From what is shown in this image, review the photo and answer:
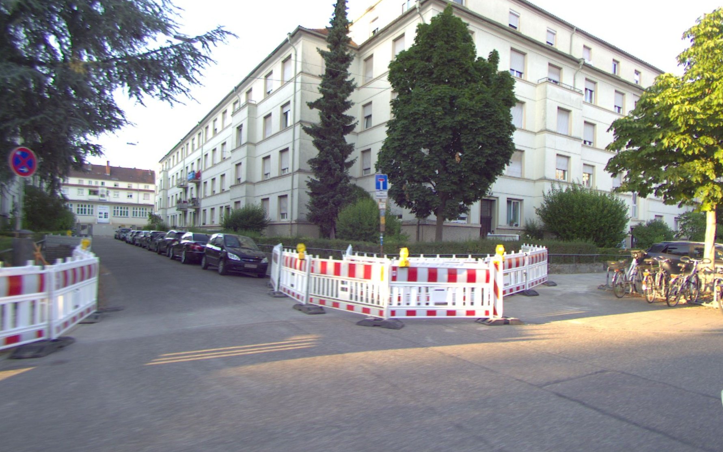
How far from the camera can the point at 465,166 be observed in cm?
1473

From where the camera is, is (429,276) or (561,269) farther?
(561,269)

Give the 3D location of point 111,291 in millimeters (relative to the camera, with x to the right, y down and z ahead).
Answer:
(-6394, 1605, 10075)

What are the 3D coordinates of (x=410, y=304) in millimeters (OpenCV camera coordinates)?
(874, 1350, 7168)

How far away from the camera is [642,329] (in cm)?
723

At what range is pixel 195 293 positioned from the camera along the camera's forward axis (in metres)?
9.71

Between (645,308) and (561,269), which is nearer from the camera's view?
(645,308)

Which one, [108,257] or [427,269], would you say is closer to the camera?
[427,269]

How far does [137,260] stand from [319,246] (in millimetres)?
9136

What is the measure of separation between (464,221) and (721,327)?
15340mm

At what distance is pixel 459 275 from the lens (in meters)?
7.46

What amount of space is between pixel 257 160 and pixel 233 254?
1789 cm

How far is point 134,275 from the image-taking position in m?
13.0

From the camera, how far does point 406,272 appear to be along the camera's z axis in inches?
281

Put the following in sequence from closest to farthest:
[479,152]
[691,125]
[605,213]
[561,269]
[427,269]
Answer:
[427,269] → [691,125] → [479,152] → [561,269] → [605,213]

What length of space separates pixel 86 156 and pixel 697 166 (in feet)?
70.1

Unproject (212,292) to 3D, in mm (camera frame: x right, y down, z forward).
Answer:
(-3714, 1581, 9862)

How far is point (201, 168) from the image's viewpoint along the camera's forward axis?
4555 cm

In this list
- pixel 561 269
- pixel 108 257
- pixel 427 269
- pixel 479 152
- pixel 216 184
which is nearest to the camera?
pixel 427 269

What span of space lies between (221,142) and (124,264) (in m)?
25.7

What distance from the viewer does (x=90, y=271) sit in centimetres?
727

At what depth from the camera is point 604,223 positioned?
22.2m

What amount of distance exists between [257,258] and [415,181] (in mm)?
8012
